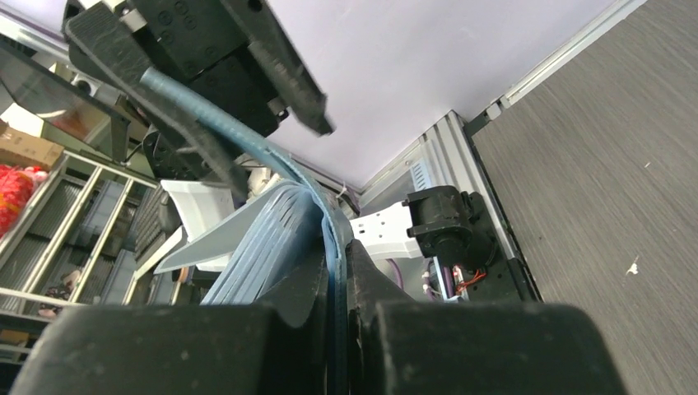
Quick one: the point at (428, 312) or the point at (28, 280), which is farther out from the camera?
Options: the point at (428, 312) | the point at (28, 280)
the point at (28, 280)
How far from the camera would you say the point at (22, 72) is?
Options: 0.485 m | 0.822 m
0.485 m
camera to the point at (175, 231) distance pls
Options: 0.156 m | 0.596 m | 0.305 m | 0.080 m
0.596 m
I'd like the distance from the camera to the point at (671, 279).
Options: 0.342 m | 0.494 m | 0.712 m | 0.238 m
0.342 m
If I drew a straight line from the point at (621, 63) to the point at (533, 148), how long would it be?
Options: 0.098 m | 0.147 m
0.147 m
Distance from the point at (175, 231) to the point at (671, 279)?
Options: 0.653 m | 0.385 m
0.653 m
The point at (533, 148) — depth?
Options: 0.524 m | 0.283 m
0.524 m
